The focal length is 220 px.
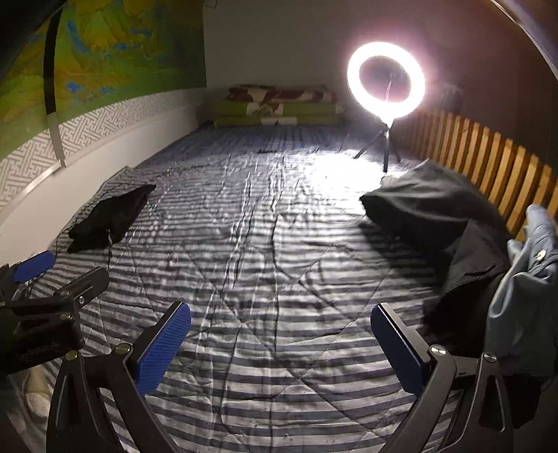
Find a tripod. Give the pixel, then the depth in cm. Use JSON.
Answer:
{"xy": [385, 82], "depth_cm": 48.7}

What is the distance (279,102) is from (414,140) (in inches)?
31.64

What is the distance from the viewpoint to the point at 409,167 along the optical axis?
25.89 inches

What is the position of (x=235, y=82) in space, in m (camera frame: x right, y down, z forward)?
(-0.340, -1.200, 1.303)

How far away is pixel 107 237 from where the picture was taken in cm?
37.0

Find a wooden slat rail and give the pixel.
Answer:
(488, 167)

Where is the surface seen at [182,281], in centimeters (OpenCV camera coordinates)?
(-15.7, 7.0, 31.4)

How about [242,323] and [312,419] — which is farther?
[242,323]

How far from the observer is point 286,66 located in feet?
3.972

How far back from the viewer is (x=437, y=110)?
22.98 inches

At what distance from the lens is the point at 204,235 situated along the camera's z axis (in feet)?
1.303

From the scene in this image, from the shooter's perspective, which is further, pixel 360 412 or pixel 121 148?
pixel 121 148

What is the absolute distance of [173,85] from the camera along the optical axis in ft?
2.961

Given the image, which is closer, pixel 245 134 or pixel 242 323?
pixel 242 323

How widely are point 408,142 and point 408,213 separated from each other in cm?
77.6

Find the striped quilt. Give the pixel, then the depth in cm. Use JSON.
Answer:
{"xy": [265, 244], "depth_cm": 37.4}

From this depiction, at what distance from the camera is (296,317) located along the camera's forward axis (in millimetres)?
262

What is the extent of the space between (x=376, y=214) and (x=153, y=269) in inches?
16.93

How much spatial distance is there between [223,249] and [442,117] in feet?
3.026

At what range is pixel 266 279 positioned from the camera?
31.6 cm
